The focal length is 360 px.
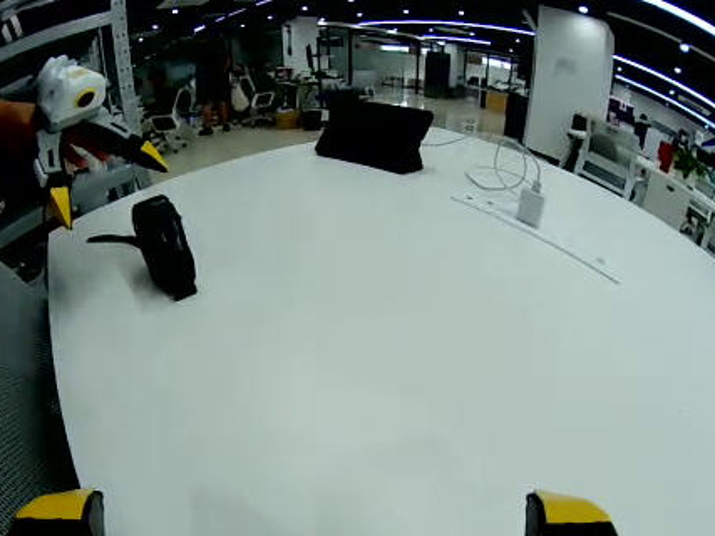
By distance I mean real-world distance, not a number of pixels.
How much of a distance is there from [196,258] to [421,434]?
30.7cm

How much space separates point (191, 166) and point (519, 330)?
11.826 feet

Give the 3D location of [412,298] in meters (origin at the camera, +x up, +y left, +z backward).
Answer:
(-0.028, -0.052, -0.331)

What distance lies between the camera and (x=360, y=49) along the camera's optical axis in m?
5.517

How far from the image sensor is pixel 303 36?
17.039 ft

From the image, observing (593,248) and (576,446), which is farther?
(593,248)

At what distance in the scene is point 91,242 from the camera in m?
0.428

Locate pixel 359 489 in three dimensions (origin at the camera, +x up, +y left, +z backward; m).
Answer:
(-0.125, -0.005, -0.174)

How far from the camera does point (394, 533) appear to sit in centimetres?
15.3

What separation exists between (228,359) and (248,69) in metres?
5.726

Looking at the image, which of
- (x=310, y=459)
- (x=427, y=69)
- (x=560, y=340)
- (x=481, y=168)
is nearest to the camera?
(x=310, y=459)

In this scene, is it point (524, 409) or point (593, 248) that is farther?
point (593, 248)

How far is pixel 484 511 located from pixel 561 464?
0.072 meters

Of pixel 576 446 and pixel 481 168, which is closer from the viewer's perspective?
pixel 576 446

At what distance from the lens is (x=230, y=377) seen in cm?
23.8

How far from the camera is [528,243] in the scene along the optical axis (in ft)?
1.506

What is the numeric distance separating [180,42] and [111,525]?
6.130m

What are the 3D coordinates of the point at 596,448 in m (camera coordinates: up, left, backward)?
(-0.120, -0.187, -0.198)

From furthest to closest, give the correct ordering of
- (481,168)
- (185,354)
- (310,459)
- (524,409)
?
(481,168)
(185,354)
(524,409)
(310,459)

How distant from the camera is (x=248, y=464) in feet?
0.595

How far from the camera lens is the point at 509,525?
0.509 ft

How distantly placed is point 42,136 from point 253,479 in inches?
16.00

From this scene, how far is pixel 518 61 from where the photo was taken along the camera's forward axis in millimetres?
4808
